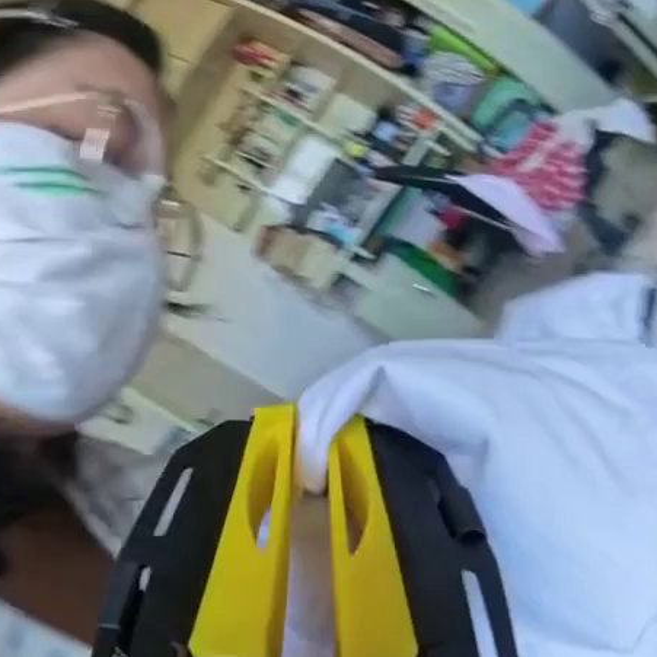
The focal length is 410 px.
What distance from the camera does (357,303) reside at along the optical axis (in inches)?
83.70

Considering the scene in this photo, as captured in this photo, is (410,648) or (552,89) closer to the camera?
(410,648)

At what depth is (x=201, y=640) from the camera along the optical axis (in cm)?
5.0

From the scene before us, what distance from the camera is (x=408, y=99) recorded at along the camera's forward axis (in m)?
1.854

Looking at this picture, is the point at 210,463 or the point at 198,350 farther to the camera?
the point at 198,350

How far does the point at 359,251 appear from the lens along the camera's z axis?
2.079m

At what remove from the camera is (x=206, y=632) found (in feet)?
0.169

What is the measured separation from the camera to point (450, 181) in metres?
1.063

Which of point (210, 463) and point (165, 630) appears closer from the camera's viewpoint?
point (165, 630)

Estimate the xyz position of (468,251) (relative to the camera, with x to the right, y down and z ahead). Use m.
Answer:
(0.809, -0.470, 2.344)

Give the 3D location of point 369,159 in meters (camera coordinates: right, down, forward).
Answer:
(0.218, -0.914, 2.158)

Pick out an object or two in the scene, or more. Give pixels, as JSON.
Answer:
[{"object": "shirt", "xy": [584, 481]}]

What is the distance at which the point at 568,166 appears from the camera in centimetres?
89.2

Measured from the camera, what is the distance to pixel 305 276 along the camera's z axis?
6.881ft

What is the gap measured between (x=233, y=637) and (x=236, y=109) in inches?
104.65

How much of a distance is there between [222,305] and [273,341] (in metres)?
0.404

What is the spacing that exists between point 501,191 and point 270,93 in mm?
1748

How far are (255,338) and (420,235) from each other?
47.52 inches
